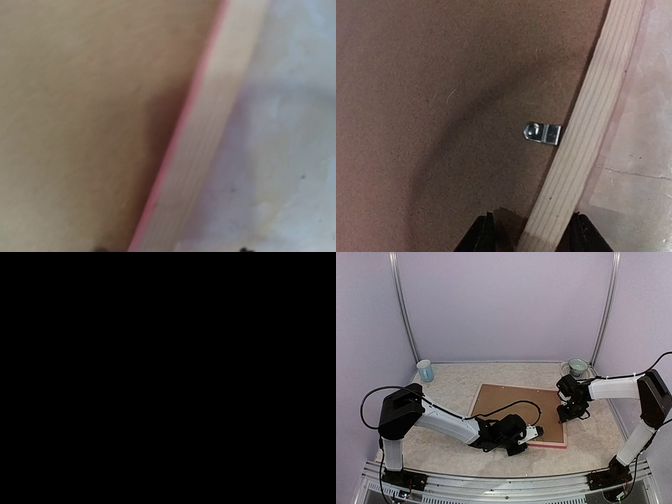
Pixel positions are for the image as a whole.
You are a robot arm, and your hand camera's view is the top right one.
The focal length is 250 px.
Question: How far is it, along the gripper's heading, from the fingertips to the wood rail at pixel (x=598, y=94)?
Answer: About 3.1cm, forward only.

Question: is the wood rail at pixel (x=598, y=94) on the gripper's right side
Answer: yes

